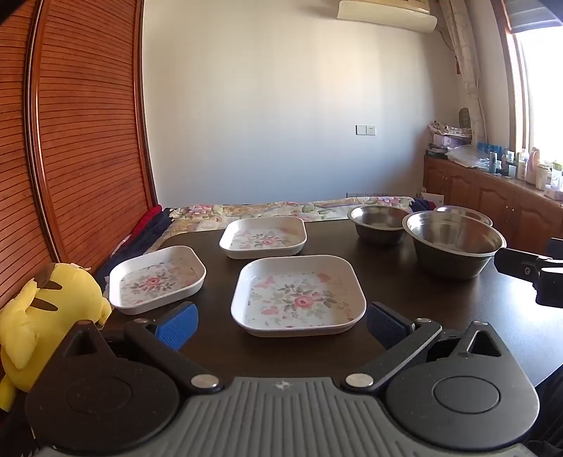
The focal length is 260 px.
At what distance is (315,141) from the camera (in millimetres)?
2037

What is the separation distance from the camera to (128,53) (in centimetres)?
84.0

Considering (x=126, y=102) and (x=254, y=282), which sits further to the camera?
(x=126, y=102)

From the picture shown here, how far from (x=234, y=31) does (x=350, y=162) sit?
60.47 inches

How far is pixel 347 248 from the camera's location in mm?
429

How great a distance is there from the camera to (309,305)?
300 millimetres

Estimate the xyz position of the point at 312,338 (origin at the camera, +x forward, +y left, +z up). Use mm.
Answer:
(256, -28, -94)

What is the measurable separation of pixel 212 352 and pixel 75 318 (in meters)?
0.51

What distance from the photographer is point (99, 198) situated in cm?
82.6

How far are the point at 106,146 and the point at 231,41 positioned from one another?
1562mm

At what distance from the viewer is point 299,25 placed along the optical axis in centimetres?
160.5

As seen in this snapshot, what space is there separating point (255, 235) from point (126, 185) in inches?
34.87

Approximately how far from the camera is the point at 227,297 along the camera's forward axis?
0.33m

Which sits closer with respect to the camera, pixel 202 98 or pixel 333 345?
pixel 333 345

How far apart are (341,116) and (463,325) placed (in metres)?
2.08

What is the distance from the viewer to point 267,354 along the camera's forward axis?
9.46 inches

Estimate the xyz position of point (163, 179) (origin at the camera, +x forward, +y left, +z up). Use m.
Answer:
(2.152, 1.099, 0.605)

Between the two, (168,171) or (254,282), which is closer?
(254,282)

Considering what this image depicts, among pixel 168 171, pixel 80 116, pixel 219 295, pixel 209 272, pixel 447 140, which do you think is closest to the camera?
pixel 219 295

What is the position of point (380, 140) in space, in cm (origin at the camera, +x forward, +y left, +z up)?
(201.5, -82.0, 90.8)

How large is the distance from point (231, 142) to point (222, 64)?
70.6cm

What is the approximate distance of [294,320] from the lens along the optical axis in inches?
10.96

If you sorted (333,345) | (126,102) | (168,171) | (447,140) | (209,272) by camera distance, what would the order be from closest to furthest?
(333,345) → (209,272) → (126,102) → (447,140) → (168,171)
